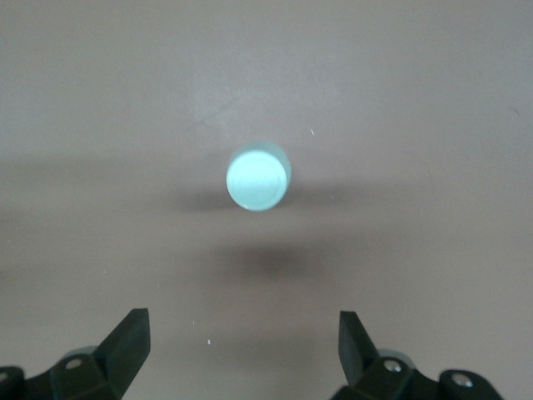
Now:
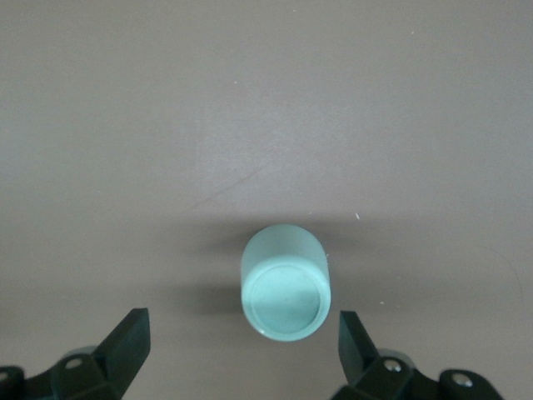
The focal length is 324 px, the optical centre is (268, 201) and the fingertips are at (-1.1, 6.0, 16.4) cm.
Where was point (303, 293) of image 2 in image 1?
[268, 177]
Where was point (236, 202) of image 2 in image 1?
[220, 125]
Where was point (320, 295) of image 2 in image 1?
[279, 178]
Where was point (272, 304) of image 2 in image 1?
[247, 183]
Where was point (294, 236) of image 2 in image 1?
[264, 145]
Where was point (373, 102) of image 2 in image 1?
[323, 42]
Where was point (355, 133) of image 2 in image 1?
[309, 67]
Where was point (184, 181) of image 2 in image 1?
[179, 109]
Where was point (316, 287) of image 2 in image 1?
[276, 172]
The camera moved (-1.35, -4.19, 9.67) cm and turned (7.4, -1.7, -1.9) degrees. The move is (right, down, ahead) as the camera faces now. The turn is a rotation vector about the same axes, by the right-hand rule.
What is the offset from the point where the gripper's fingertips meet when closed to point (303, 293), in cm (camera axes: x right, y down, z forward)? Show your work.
In image 1: (268, 177)
Lens distortion: small
Corrected for the turn = (268, 177) rotated by (-7.4, 1.7, 1.9) degrees = (278, 219)
Disparity in y = 219 − 293 = -74 px
Pixels from centre = 219 − 201 = 18 px
Depth = (focal length × move down − pixels from centre × move ahead) / disparity = (324 × (-4.19) − 18 × 9.67) / (-74) = (-1357.56 − 174.06) / (-74) = -1531.62 / (-74) = 20.7 cm
Right of the camera = (x − centre x) × depth / focal length = (303 − 268) × 20.7 / 324 = 2.2 cm
Down from the camera = (y − centre y) × depth / focal length = (293 − 201) × 20.7 / 324 = 5.9 cm
Offset = (right, down, depth) − fingertips = (2.2, 5.9, 20.7) − (-1.1, 6.0, 16.4) = (3.3, -0.1, 4.3) cm
Between the fingers? no
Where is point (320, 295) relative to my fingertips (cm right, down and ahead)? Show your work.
In image 1: (279, 178)
Lens distortion: small
Corrected for the turn = (279, 178) rotated by (-7.4, 1.7, 1.9) degrees = (289, 220)
Disparity in y = 220 − 295 = -75 px
Pixels from centre = 220 − 201 = 19 px
Depth = (focal length × move down − pixels from centre × move ahead) / disparity = (324 × (-4.19) − 19 × 9.67) / (-75) = (-1357.56 − 183.73) / (-75) = -1541.29 / (-75) = 20.6 cm
Right of the camera = (x − centre x) × depth / focal length = (320 − 268) × 20.6 / 324 = 3.3 cm
Down from the camera = (y − centre y) × depth / focal length = (295 − 201) × 20.6 / 324 = 6.0 cm
Offset = (right, down, depth) − fingertips = (3.3, 6.0, 20.6) − (-1.1, 6.0, 16.4) = (4.4, 0.0, 4.2) cm
Between the fingers? no
